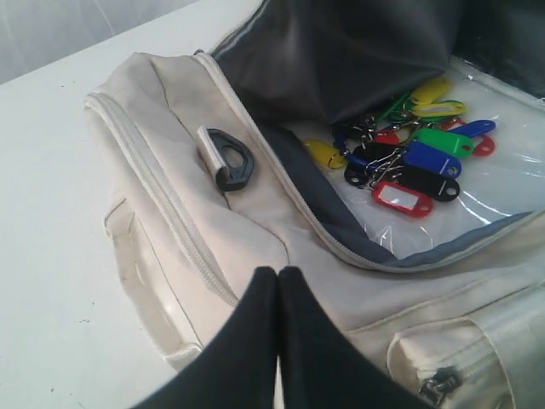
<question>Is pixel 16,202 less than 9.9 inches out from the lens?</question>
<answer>nope</answer>
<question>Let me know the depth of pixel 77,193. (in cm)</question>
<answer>About 45.8 centimetres.</answer>
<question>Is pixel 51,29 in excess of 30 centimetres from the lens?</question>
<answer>yep</answer>
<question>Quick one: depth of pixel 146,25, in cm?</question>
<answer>About 68.2 centimetres.</answer>
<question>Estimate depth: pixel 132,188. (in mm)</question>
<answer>The depth is 230 millimetres.</answer>
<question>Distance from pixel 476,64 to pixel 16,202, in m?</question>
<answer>Estimated: 0.512 metres.</answer>
